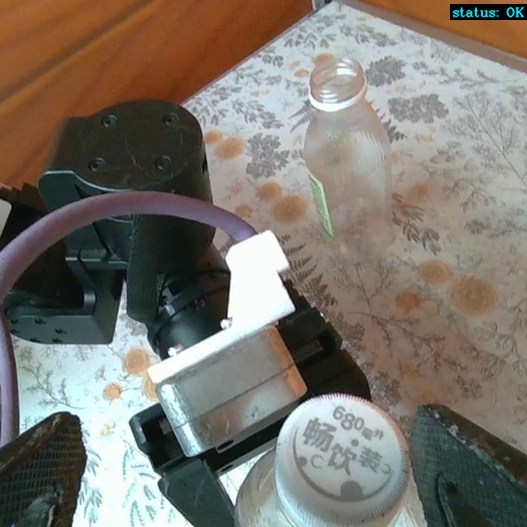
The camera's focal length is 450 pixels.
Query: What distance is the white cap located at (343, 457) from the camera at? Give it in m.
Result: 0.097
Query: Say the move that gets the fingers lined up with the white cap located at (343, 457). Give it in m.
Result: right 0.021 and down 0.006
